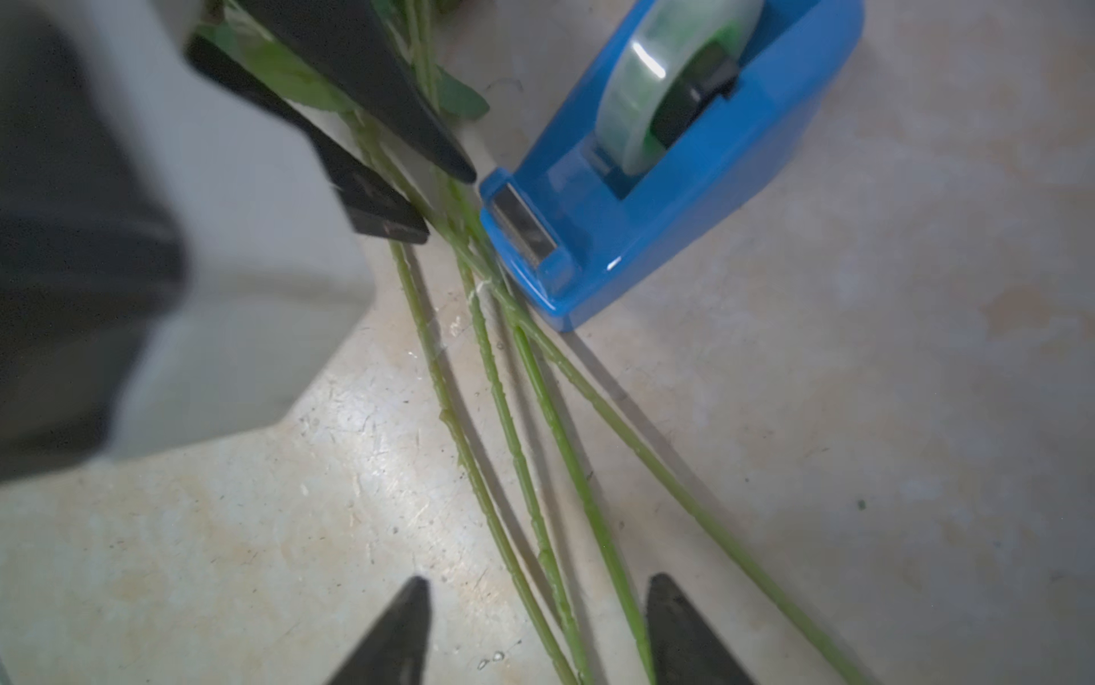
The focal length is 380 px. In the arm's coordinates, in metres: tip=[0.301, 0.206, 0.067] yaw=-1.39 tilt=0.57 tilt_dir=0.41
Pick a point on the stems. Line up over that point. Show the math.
Stems: pixel (514, 452)
Spot straight below the gripper: (564, 508)
Gap right in the image ≈ -0.020 m
Gap up in the image ≈ 0.020 m
Image right, in the arm's axes = (cos(yaw), sin(yaw)) = (cos(-1.39), sin(-1.39)) = (0.180, -0.984)
Image up, in the arm's axes = (-sin(yaw), cos(yaw)) = (0.984, 0.180)
Move = gap right × image right + gap up × image up = -0.020 × (0.180, -0.984) + 0.020 × (0.984, 0.180) = (0.016, 0.023) m
Goal = tip + move = (0.301, 0.206) + (0.016, 0.023) = (0.317, 0.229) m
Length of the move = √(0.016² + 0.023²) = 0.028 m
Lined up before the move (within 0.02 m)? 0.028 ≥ 0.02, so no
